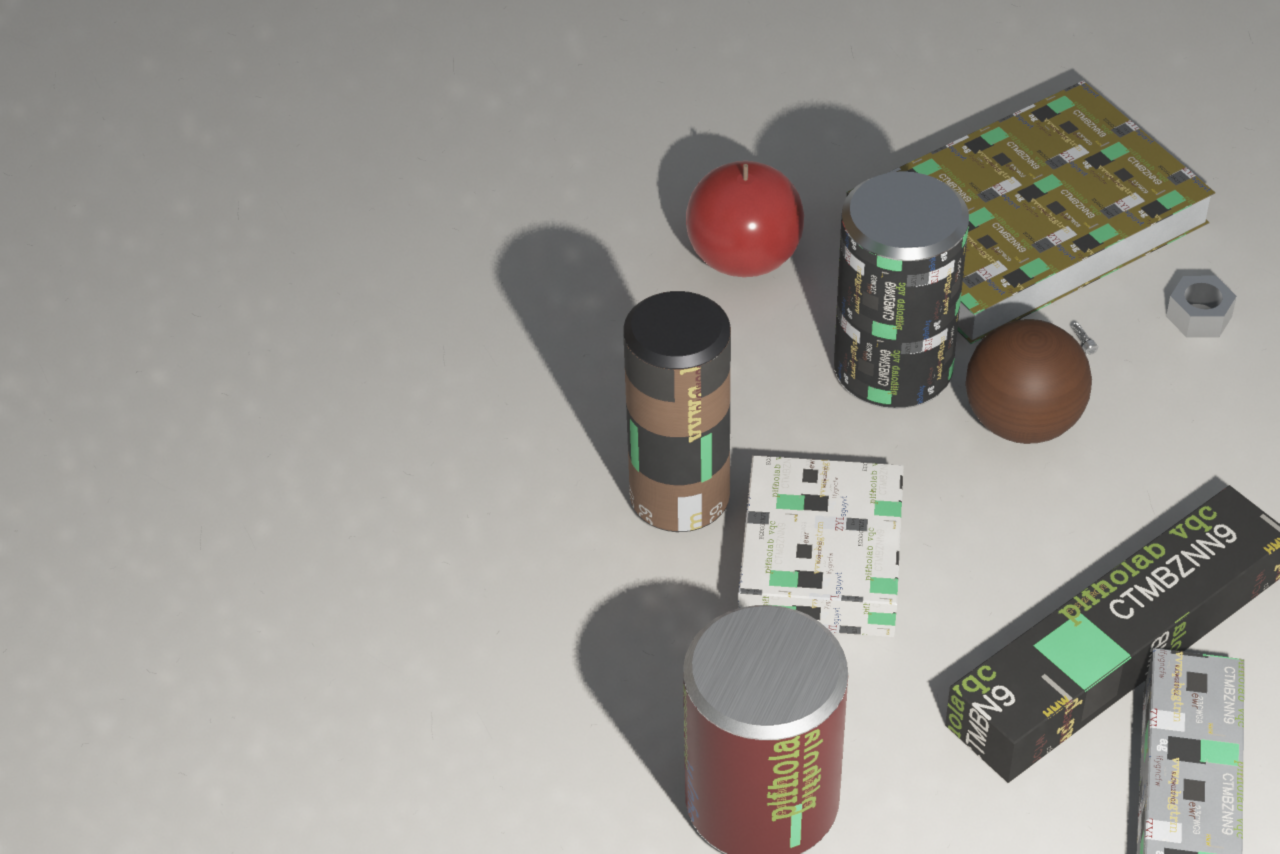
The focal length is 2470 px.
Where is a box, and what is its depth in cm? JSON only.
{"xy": [824, 541], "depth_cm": 125.5}
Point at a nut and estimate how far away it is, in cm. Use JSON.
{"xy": [1203, 295], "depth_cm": 139.4}
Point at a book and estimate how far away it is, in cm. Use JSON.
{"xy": [1059, 203], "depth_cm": 142.1}
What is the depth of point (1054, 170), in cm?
144.0
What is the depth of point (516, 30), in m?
1.575
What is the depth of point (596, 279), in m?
1.424
